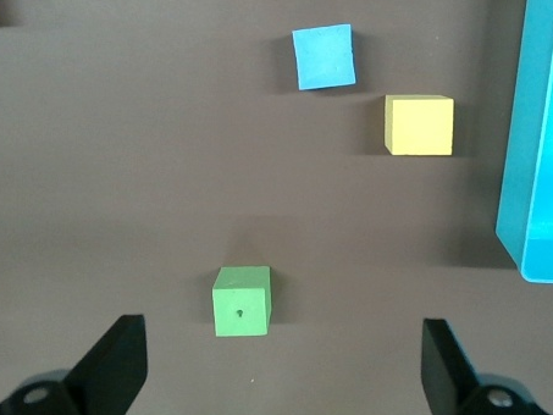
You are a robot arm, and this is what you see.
I need to know whether the blue block seen at [322, 48] is less than 20 centimetres from the hand's fingertips. no
